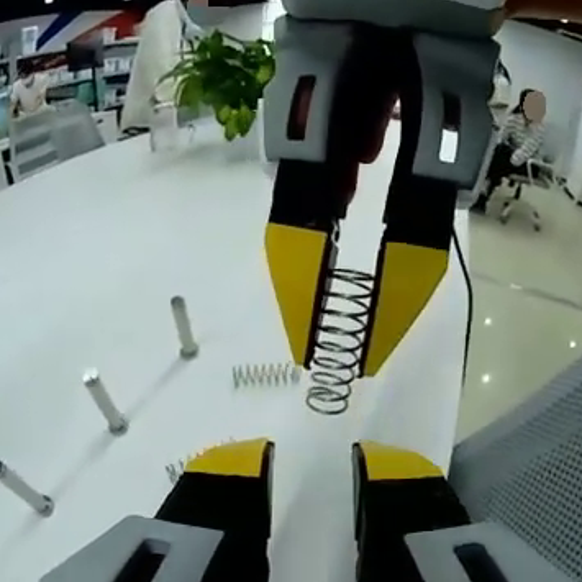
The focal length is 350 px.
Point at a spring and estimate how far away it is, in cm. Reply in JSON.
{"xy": [279, 374], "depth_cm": 27.3}
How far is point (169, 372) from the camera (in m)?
0.263
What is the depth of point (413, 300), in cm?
10.6
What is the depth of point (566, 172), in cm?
400.4
